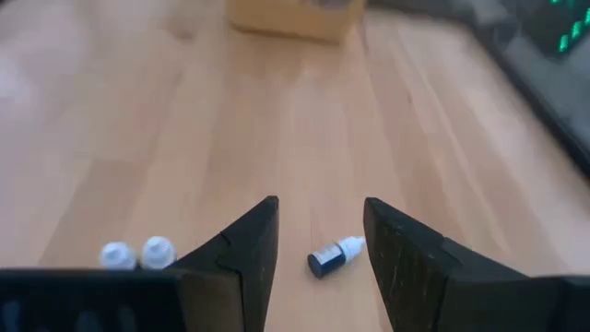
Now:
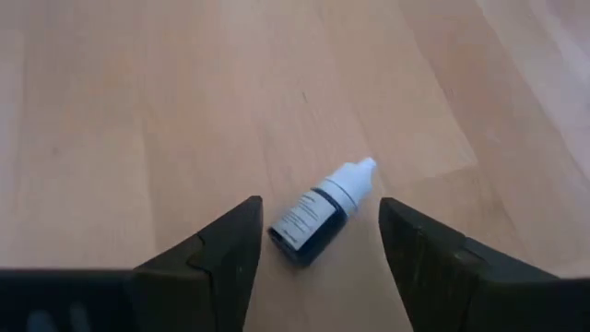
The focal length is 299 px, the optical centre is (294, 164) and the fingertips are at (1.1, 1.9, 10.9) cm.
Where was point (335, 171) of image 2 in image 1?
[345, 238]
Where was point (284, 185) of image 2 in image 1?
[318, 238]
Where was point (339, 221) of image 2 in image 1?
[342, 260]
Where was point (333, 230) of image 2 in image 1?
[339, 263]
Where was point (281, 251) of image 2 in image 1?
[310, 267]
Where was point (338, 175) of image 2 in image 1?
[346, 239]
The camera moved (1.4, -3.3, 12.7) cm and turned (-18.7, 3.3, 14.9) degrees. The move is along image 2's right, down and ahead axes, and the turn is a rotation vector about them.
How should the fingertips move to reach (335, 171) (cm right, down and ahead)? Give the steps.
Same point in image 1: (345, 238)
Lens distortion: small
Without the rotation = (345, 238) rotated by (18.7, -3.3, -14.9) degrees = (331, 127)
Parallax in y = 127 - 171 = -44 px
Pixels from centre = 127 - 164 = -37 px
Depth = (focal length · move down - pixels from centre · move ahead) / parallax = (299 · (-3.3) - (-37) · 12.7) / (-44) = (-986.7 - (-469.9)) / (-44) = -516.8 / (-44) = 11.7 cm
Right of the camera = (x - centre x) · depth / focal length = (335 - 294) · 11.7 / 299 = 1.6 cm
Down from the camera = (y - centre y) · depth / focal length = (171 - 164) · 11.7 / 299 = 0.3 cm
From the fingertips = (right, down, depth) - fingertips = (1.6, 0.3, 11.7) - (1.1, 1.9, 10.9) = (0.5, -1.6, 0.8) cm
Would the fingertips close on that exact spot? maybe
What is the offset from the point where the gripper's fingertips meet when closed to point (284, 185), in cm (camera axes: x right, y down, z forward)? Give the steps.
Same point in image 1: (318, 238)
Lens distortion: small
Without the rotation = (318, 238) rotated by (18.7, -3.3, -14.9) degrees = (306, 134)
Parallax in y = 134 - 185 = -51 px
Pixels from centre = 134 - 164 = -30 px
Depth = (focal length · move down - pixels from centre · move ahead) / parallax = (299 · (-3.3) - (-30) · 12.7) / (-51) = (-986.7 - (-381)) / (-51) = -605.7 / (-51) = 11.9 cm
Right of the camera = (x - centre x) · depth / focal length = (284 - 294) · 11.9 / 299 = -0.4 cm
Down from the camera = (y - centre y) · depth / focal length = (185 - 164) · 11.9 / 299 = 0.8 cm
From the fingertips = (right, down, depth) - fingertips = (-0.4, 0.8, 11.9) - (1.1, 1.9, 10.9) = (-1.5, -1.1, 1.0) cm
Would the fingertips close on that exact spot? maybe
